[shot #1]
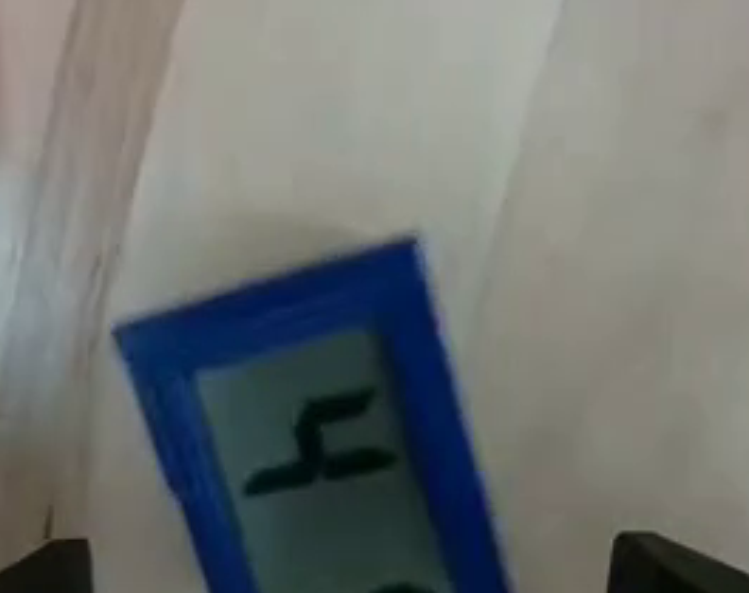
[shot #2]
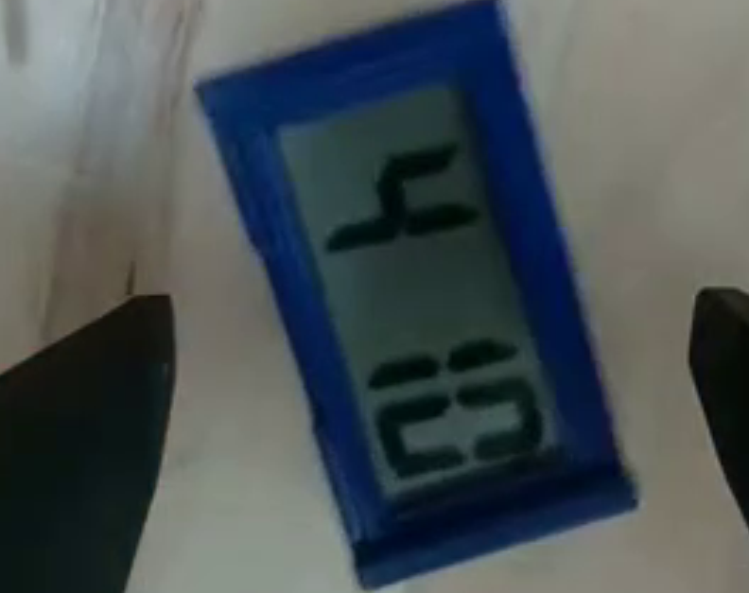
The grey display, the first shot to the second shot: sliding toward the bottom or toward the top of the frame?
Toward the top.
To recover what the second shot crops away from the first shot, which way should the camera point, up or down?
Up.
